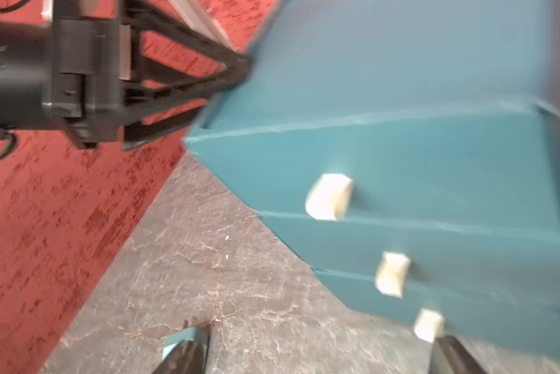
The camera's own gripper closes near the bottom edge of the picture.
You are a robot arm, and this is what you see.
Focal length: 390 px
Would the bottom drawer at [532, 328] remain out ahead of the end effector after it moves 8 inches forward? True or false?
false
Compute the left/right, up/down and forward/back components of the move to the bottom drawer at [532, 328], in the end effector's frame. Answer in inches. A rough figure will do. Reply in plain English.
In the end effector's frame, the offset from the fingertips to the bottom drawer at [532, 328] is 5 inches right, 4 inches down and 4 inches forward.
